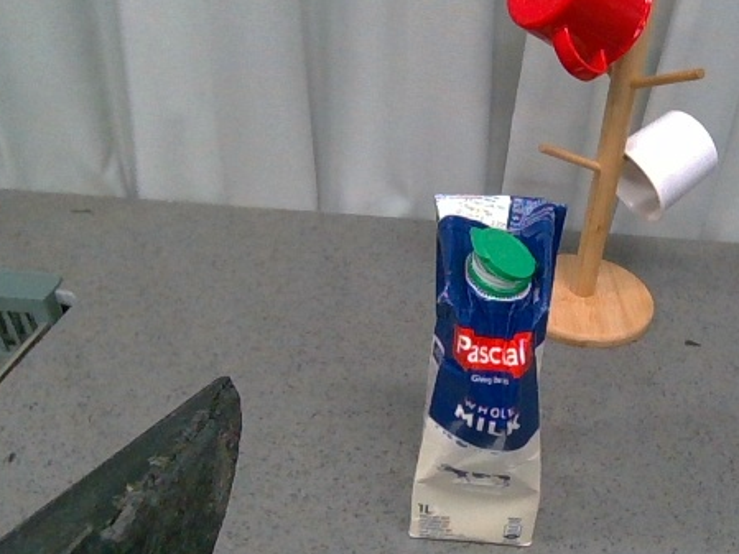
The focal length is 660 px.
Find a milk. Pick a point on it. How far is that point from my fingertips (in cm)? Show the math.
Where the fingertips would meet: pixel (506, 421), depth: about 10.2 cm
Milk: pixel (484, 390), depth: about 29.8 cm
Ahead = object depth - fingertip depth = 29.8 - 10.2 = 19.6 cm
Right of the fingertips: about 0.7 cm
Down from the fingertips: about 2.7 cm
Distance = sqrt(ahead^2 + right^2 + down^2) = sqrt(19.6^2 + 0.7^2 + 2.7^2) = 19.8 cm
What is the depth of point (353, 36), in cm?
62.8
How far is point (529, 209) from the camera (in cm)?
32.2
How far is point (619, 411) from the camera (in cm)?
49.4
